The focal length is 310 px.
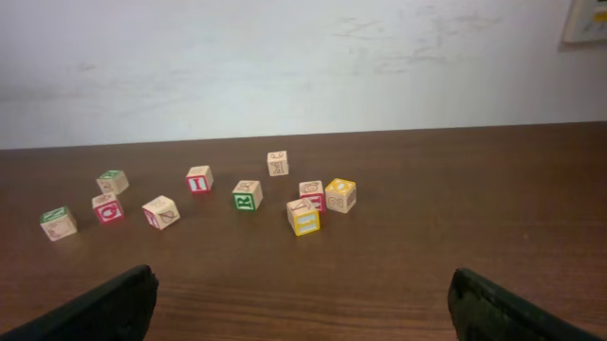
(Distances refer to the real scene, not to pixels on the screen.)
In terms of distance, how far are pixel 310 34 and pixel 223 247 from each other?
15.45 inches

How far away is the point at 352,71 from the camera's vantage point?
0.56 meters

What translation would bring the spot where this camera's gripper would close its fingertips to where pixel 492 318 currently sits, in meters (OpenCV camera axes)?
(0.047, 0.001, -0.021)

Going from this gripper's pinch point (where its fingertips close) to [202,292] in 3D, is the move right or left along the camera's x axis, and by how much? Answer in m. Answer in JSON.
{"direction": "left", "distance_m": 0.099}

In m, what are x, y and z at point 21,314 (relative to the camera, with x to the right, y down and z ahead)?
(-0.281, 0.146, 0.308)

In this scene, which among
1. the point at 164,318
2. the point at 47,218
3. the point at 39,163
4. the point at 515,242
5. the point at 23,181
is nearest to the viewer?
the point at 164,318

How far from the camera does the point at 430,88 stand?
22.16 inches

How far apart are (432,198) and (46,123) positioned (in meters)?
0.83

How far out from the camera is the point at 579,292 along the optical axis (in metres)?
0.27

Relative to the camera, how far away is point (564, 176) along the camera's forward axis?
0.42 m

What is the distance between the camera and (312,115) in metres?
0.62

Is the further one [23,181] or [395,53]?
[23,181]

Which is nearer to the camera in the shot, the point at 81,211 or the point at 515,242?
the point at 515,242

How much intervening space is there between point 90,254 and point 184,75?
372 millimetres

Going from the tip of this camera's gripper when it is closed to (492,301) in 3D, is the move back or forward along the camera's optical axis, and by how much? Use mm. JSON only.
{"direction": "back", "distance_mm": 21}

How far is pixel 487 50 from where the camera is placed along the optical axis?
52.0 centimetres

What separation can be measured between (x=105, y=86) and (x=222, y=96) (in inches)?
9.96

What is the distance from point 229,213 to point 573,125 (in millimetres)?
616

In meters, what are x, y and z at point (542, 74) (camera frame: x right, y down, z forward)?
(0.420, -0.165, 0.528)

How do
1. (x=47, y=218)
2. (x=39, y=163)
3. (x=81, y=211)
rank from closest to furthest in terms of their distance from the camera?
(x=47, y=218), (x=81, y=211), (x=39, y=163)

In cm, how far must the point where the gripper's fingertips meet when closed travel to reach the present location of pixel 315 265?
24.0

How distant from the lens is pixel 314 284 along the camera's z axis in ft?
1.00

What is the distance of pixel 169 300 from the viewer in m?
0.30

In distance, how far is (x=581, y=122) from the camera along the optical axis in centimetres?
55.5

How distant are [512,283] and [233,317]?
0.26 m

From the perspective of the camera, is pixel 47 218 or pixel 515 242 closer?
pixel 515 242

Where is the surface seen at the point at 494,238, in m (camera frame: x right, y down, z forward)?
(0.211, 0.075, 0.332)
